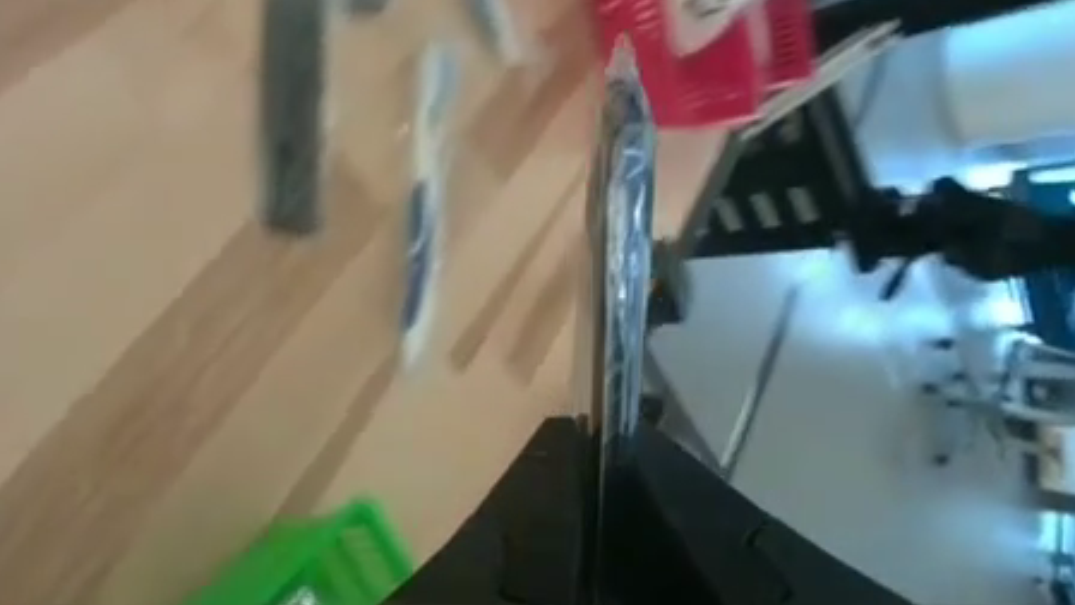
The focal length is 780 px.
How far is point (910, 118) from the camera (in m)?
3.711
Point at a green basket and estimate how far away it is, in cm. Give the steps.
Position in the image: (327, 562)
Edge pixels: (188, 600), (400, 546)
Apparent span = √((400 − 188)² + (600 − 546)²) = 219 px
True span ≈ 8.1 cm
Depth = focal length × true span ÷ apparent span = 780 × 8.1 ÷ 219 = 28.8 cm
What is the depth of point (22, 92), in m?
0.258
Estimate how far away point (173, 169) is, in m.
0.295
